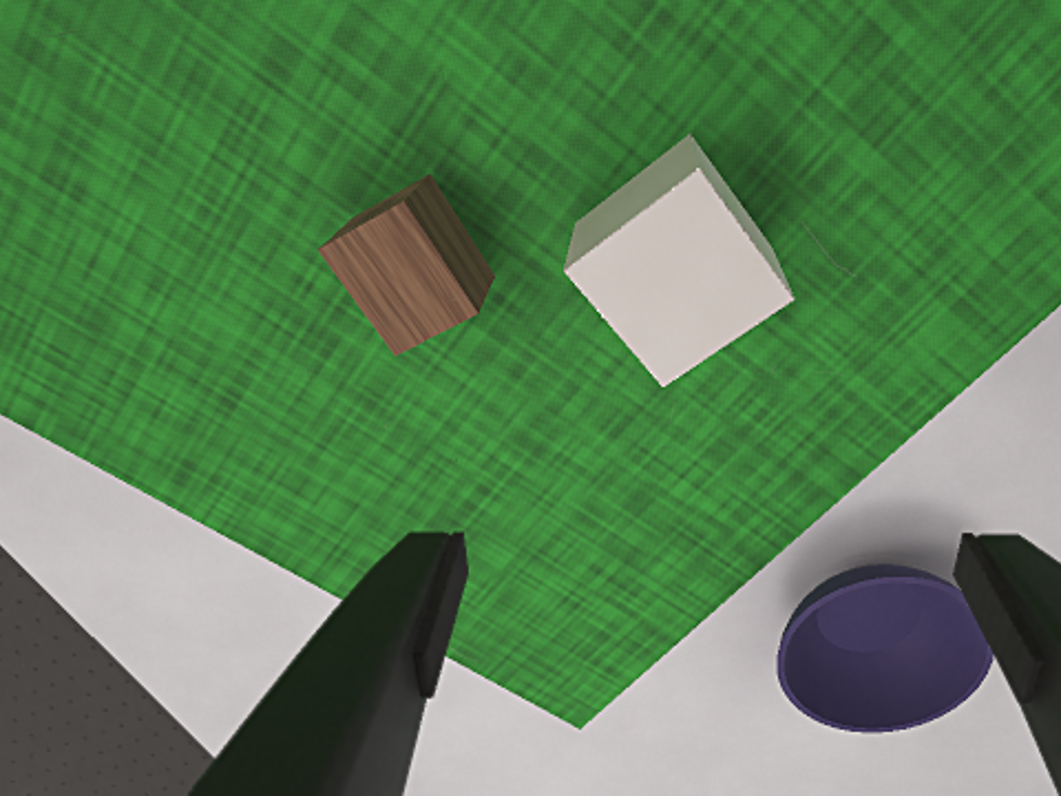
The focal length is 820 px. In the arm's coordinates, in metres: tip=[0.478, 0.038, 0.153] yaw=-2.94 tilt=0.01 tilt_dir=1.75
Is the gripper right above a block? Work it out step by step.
Block: at (675, 264)
Spot straight below the gripper: (676, 254)
Offset right in the image ~ -0.001 m
Offset up in the image ~ -0.003 m
Image right, in the arm's axes = (cos(yaw), sin(yaw)) = (cos(-2.94), sin(-2.94)) = (-0.980, -0.200)
Image up, in the arm's axes = (-sin(yaw), cos(yaw)) = (0.200, -0.980)
Move = offset right * image right + offset up * image up = -0.001 * (-0.980, -0.200) + (-0.003) * (0.200, -0.980) = (0.000, 0.003) m
Goal = tip + move = (0.478, 0.038) + (0.000, 0.003) = (0.478, 0.041) m
Length of the move = sqrt(0.000**2 + 0.003**2) = 0.003 m
Lined up (within 0.02 m)? 0.003 < 0.02, so yes
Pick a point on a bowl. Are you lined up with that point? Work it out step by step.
Bowl: at (880, 651)
Spot straight below the gripper: (676, 254)
Offset right in the image ~ 0.098 m
Offset up in the image ~ -0.203 m
Image right, in the arm's axes = (cos(yaw), sin(yaw)) = (cos(-2.94), sin(-2.94)) = (-0.980, -0.200)
Image up, in the arm's axes = (-sin(yaw), cos(yaw)) = (0.200, -0.980)
Move = offset right * image right + offset up * image up = 0.098 * (-0.980, -0.200) + (-0.203) * (0.200, -0.980) = (-0.137, 0.179) m
Goal = tip + move = (0.478, 0.038) + (-0.137, 0.179) = (0.341, 0.217) m
Length of the move = sqrt((-0.137)**2 + 0.179**2) = 0.225 m
Lined up (within 0.02 m)? 0.225 >= 0.02, so no
